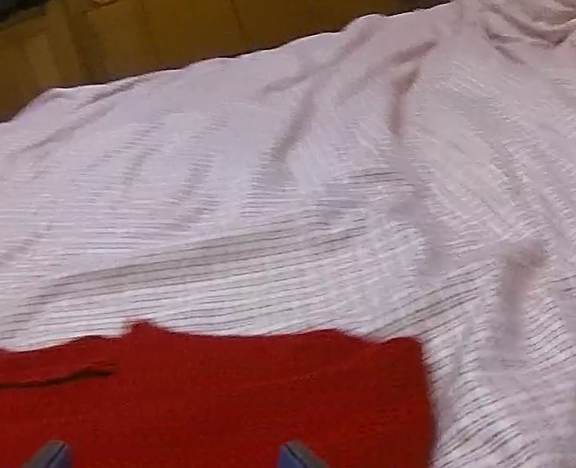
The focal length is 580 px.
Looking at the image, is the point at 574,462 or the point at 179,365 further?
the point at 179,365

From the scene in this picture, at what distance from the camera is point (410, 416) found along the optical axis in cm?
24.5

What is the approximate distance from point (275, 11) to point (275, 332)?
2368 mm

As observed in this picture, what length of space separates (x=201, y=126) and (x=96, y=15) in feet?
7.293

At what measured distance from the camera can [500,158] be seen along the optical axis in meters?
0.483

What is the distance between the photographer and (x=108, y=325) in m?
0.378

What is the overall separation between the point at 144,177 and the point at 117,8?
2.271 meters

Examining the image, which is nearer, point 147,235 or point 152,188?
point 147,235

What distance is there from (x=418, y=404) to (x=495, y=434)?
0.129 feet

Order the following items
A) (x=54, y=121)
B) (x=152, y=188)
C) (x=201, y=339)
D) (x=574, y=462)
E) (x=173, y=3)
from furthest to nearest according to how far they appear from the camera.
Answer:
(x=173, y=3) > (x=54, y=121) > (x=152, y=188) > (x=201, y=339) > (x=574, y=462)

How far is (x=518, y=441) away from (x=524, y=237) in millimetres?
185

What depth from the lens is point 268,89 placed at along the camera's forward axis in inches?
35.97

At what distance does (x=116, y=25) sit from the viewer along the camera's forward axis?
2.616m

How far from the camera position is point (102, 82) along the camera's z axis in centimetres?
298.2

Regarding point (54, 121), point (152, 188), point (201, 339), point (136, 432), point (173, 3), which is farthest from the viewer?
point (173, 3)

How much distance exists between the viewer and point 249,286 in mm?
389

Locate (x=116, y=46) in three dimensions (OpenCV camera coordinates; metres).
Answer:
(-0.801, -0.944, 2.672)

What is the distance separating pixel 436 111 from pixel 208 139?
0.273 metres

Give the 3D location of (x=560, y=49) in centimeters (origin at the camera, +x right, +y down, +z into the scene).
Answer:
(40.6, -27.7, 75.6)

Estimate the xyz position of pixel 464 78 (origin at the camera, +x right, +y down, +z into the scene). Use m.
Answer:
(0.233, -0.205, 0.717)

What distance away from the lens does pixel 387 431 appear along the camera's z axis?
0.240 metres

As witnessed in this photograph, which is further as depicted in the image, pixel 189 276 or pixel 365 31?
pixel 365 31

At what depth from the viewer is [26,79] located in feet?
10.128
